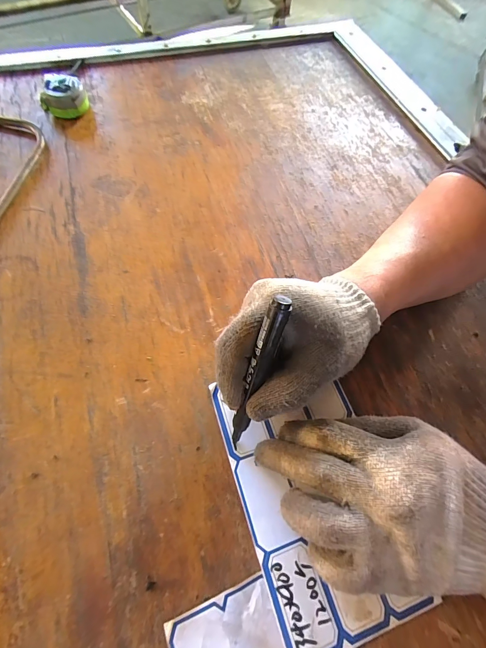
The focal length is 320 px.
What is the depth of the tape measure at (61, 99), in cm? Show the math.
Opposite edges: (39, 97), (88, 98)
Real size ≈ 7.0 cm
Size in the image = √((88 − 39)² + (98 − 97)²) = 49 px
Depth = focal length × real size / size in the image = 320 × 7.0 / 49 = 45.7 cm
